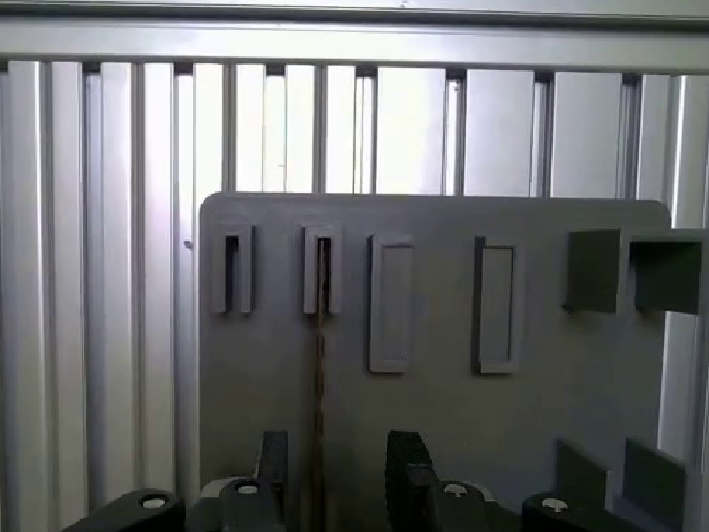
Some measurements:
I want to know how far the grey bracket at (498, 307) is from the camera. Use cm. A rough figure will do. I'd say 24 centimeters.
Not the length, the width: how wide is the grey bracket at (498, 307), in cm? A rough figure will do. Approximately 2 centimeters.
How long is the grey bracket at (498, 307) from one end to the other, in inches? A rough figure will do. It's about 2 inches long.
